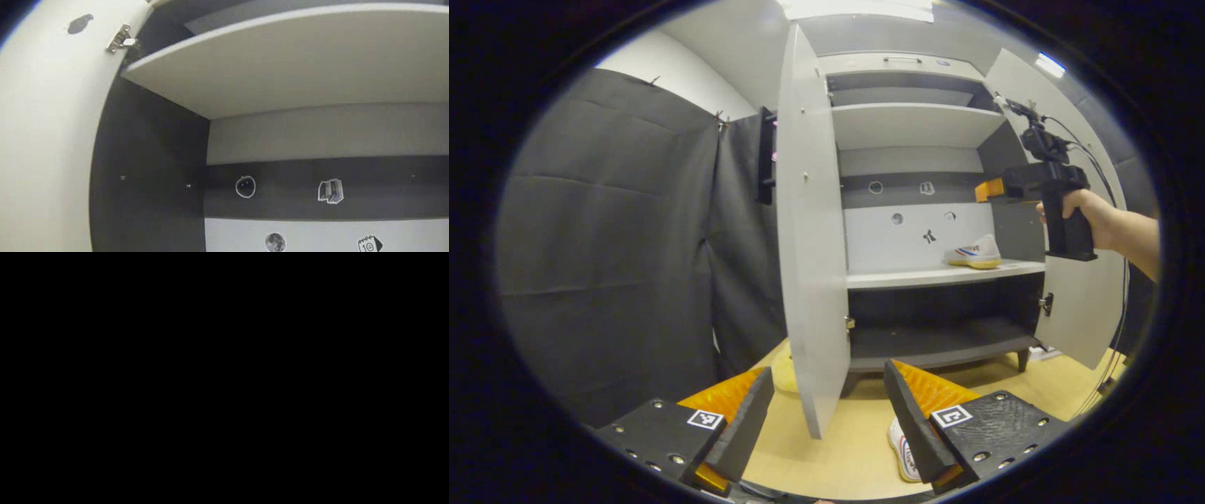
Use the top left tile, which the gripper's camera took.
**Tell me: pixel 207,23 or the cabinet at 338,57, which is nearer the camera?**
the cabinet at 338,57

**What distance is there between pixel 370,144 and the cabinet at 338,57 (centimetres)?**
17.5 cm

**Could you estimate how far pixel 370,144 is from the camera (centimetres)?**
35.8 cm

**How much distance separates the camera from pixel 425,55 (centimetres)?**
23.5 cm

**What is the Euclidean distance between pixel 386,39 and pixel 425,55 (centimetres)?**
6.1 cm

**Say which is more distant from the camera: pixel 440,129 or pixel 399,27.**
pixel 440,129

**Verify: pixel 319,210 has smaller depth from the camera than pixel 386,39.**
no

